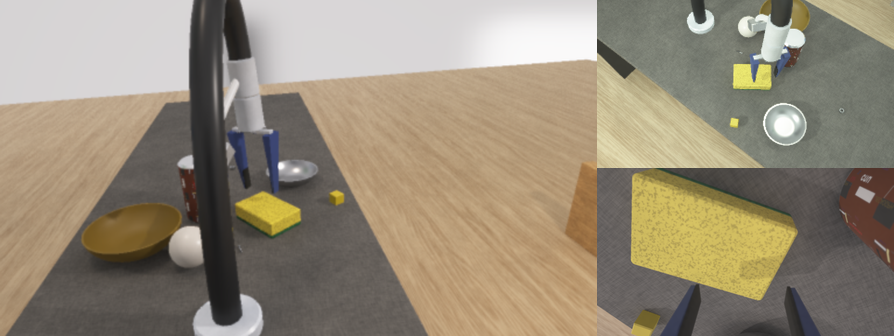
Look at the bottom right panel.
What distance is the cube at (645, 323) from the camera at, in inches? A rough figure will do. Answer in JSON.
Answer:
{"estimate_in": 8}
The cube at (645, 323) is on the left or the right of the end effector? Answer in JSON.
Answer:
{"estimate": "left"}
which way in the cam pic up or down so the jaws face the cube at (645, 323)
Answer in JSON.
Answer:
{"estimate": "down"}
